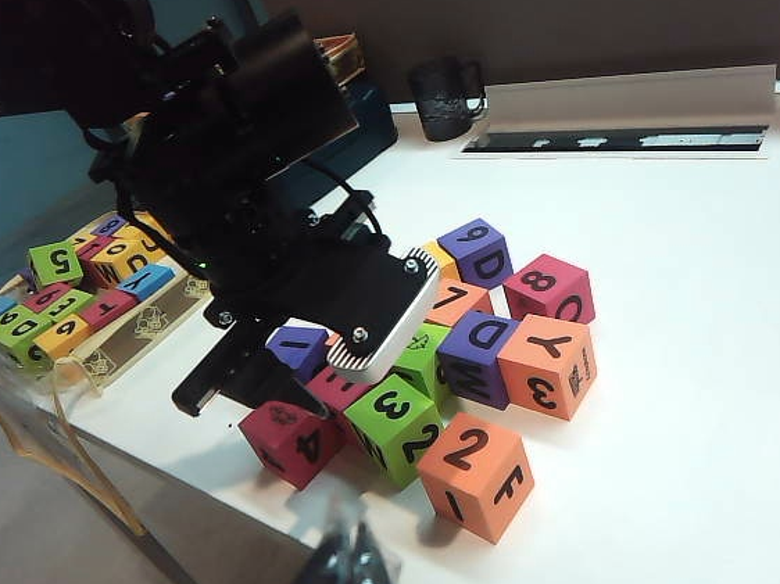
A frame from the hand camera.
Which way is the purple block located at (476, 339) from the fingertips, left or right, and how far? Give it in mm. Digits only. Positive means right.
Answer:
+54
Are my fingertips within 200 millimeters of the orange cube located at (476, 476)? Return a boolean.
Answer:
False
If the end effector travels 400 millimeters straight along where it's pointed, does it stop short of the green block located at (396, 421)? Return a boolean.
Answer:
False
What's the camera's distance to the purple block located at (476, 339)? Give it in mm. Digits only.
Answer:
485
